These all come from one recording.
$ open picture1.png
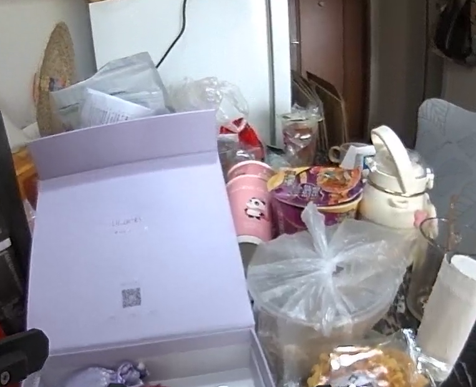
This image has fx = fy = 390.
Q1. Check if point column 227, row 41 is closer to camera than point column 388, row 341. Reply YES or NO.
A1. NO

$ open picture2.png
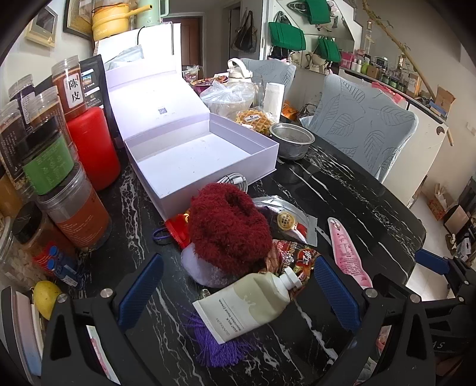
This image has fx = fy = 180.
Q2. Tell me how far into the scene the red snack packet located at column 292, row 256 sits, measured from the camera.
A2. 16.7 cm

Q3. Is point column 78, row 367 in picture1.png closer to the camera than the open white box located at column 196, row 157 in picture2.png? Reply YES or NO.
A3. YES

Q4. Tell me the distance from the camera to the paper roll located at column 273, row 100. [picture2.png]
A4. 45.6 cm

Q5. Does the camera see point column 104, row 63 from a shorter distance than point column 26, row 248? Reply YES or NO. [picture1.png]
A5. NO

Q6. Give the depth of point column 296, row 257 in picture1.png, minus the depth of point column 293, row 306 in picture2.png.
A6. 18.8 cm

